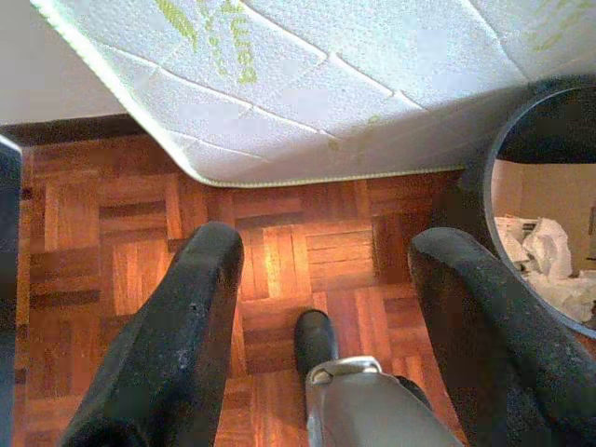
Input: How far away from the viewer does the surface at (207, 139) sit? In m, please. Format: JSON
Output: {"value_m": 0.440}
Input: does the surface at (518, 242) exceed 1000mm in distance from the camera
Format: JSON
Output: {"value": false}
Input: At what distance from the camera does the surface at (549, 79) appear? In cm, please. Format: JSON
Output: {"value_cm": 39.4}
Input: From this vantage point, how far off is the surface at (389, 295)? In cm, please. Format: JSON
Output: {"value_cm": 65.7}
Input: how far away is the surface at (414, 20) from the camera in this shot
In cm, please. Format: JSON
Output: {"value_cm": 27.7}
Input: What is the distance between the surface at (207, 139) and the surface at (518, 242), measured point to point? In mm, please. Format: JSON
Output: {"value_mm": 429}
